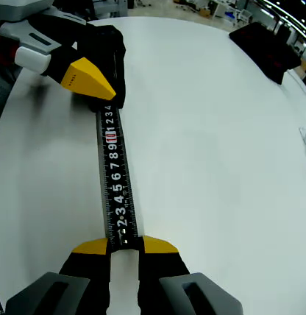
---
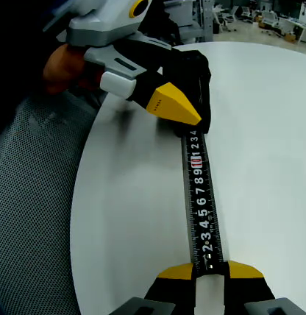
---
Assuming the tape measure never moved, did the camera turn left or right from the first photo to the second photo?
left

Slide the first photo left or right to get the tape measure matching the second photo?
right

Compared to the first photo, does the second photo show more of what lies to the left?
yes

